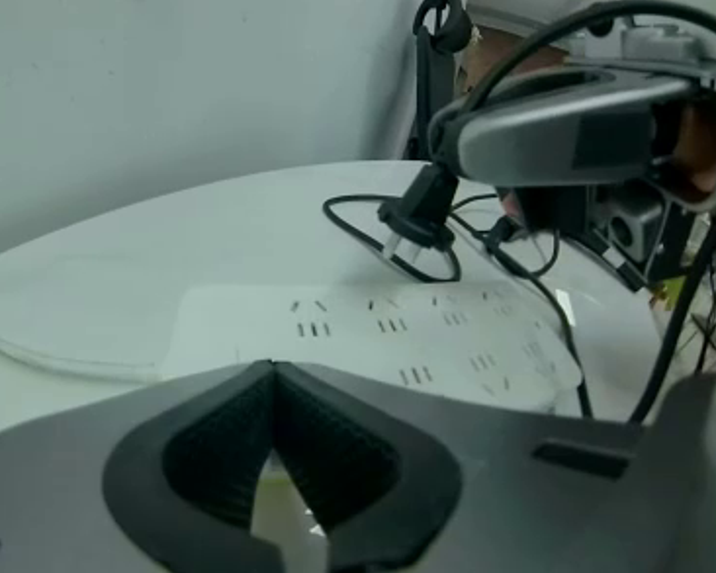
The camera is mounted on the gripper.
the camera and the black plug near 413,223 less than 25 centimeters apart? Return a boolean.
true
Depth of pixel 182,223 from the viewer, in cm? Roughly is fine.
22 centimeters
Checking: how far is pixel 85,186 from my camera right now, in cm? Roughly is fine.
18 centimeters
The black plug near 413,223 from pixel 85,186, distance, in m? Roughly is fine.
0.27 meters
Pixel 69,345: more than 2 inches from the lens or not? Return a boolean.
true
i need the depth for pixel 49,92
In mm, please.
107 millimeters
